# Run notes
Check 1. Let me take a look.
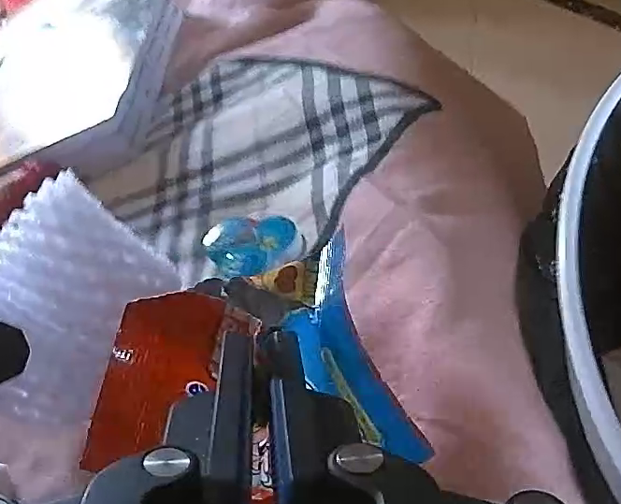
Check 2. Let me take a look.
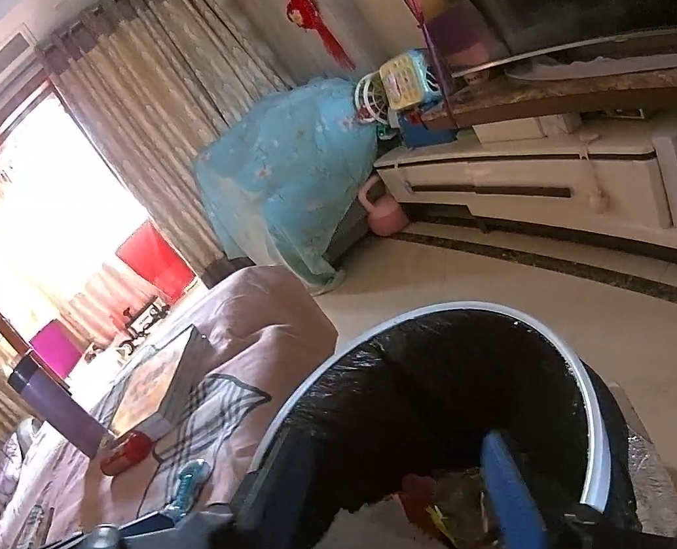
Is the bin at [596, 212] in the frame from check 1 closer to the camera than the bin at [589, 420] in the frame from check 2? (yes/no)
no
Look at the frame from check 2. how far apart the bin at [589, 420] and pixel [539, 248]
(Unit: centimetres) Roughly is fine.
~89 cm
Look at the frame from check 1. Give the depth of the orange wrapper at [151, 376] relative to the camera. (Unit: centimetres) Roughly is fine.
~13 cm
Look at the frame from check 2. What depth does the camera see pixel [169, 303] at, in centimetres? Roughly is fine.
~277 cm
